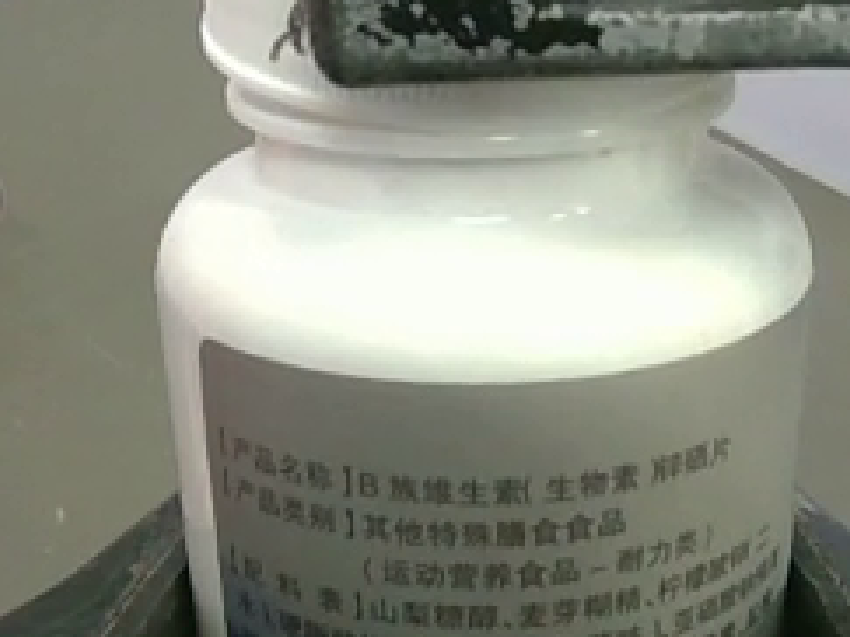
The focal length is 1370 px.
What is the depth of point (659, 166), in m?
0.093
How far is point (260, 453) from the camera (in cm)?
9.3
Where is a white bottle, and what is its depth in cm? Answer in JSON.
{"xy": [487, 323], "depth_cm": 8.7}
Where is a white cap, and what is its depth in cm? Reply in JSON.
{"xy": [253, 47], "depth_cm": 9.0}
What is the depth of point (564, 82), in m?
0.087
